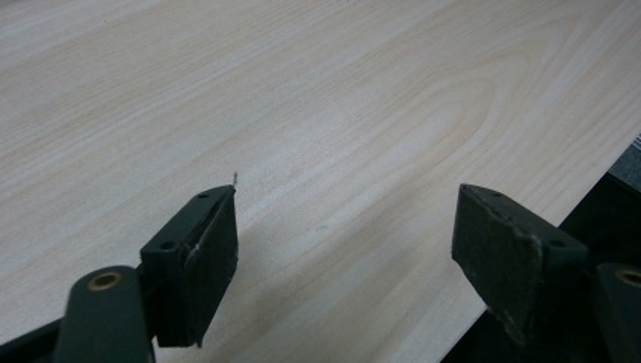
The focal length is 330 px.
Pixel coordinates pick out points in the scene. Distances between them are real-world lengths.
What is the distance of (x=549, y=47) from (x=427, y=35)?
0.223 feet

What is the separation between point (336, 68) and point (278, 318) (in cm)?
10.8

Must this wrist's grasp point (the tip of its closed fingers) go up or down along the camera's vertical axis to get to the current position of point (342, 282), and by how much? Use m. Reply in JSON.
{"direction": "down", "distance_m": 0.028}

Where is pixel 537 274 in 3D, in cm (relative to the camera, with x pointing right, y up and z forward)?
(4.3, -1.9, 6.4)

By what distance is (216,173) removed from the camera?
12.5 centimetres

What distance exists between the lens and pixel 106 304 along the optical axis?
2.16 inches

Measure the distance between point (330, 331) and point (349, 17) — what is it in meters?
0.144

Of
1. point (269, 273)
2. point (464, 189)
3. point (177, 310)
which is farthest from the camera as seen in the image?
point (269, 273)

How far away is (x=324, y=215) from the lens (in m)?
0.123

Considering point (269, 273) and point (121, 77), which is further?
point (121, 77)

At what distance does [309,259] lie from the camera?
0.116 meters

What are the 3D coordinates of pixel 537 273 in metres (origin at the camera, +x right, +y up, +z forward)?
(0.043, -0.018, 0.064)

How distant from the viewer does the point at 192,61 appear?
144mm

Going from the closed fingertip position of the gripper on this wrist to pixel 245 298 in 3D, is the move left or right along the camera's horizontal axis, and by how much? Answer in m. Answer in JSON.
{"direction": "left", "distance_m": 0.035}

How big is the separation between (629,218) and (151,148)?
1.093ft

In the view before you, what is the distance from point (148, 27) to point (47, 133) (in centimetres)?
6.3

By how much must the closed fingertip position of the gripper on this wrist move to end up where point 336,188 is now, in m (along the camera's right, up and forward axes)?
(-0.004, 0.004, 0.015)

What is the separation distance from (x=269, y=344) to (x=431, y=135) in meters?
0.104

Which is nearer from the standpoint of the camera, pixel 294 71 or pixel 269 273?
pixel 269 273

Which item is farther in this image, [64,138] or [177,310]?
[64,138]

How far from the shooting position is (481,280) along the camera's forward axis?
0.271 feet

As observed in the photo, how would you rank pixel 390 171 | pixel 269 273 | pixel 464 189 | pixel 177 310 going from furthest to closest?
pixel 390 171 > pixel 269 273 > pixel 464 189 > pixel 177 310

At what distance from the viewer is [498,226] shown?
2.95 inches

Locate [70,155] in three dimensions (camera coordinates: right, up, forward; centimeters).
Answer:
(-9.3, 1.0, 12.2)

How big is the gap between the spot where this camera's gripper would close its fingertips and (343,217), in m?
0.013

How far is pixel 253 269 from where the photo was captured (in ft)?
0.368

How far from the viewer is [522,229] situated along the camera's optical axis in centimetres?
6.9
